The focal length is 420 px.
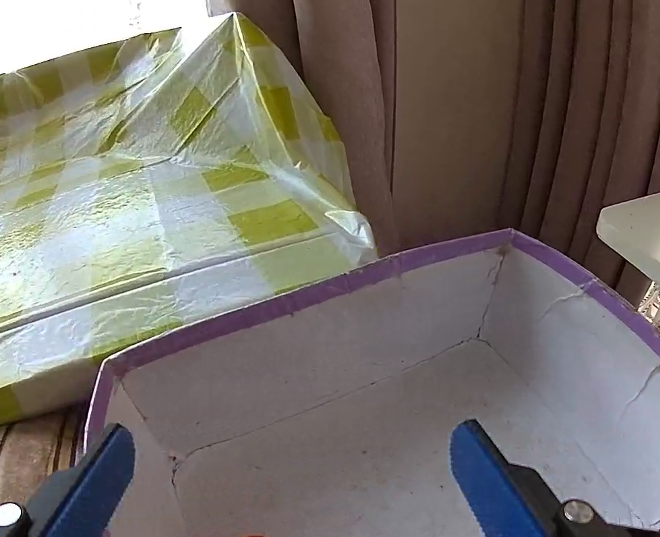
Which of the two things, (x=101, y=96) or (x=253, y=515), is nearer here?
(x=253, y=515)

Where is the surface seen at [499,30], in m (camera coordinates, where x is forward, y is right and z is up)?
(0.622, 0.313, 0.438)

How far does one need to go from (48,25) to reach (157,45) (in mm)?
214

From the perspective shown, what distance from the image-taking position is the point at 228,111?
1.359ft

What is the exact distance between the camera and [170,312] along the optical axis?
231mm

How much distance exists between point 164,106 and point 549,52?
653mm

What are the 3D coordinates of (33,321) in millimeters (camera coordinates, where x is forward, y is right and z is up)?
(223, -195, -30)

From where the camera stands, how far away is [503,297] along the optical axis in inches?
12.69

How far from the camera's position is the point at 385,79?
0.59 meters

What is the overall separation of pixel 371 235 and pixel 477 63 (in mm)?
537

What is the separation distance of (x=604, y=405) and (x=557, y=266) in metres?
0.11

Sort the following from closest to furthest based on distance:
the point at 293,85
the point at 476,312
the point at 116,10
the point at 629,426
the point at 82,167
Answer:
the point at 629,426
the point at 476,312
the point at 293,85
the point at 82,167
the point at 116,10

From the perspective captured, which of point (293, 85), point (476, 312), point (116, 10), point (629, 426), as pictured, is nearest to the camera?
point (629, 426)

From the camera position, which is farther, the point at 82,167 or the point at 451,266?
the point at 82,167

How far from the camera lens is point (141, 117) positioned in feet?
1.55

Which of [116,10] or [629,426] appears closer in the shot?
[629,426]

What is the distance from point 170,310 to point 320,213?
5.68 inches

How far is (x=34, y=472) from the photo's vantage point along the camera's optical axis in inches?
6.01

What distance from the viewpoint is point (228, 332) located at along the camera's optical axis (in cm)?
22.8

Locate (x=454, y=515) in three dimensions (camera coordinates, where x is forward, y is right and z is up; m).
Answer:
(0.231, 0.086, -0.159)

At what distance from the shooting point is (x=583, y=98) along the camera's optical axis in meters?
0.57

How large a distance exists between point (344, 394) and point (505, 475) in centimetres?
24.5

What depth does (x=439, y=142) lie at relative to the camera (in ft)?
2.29
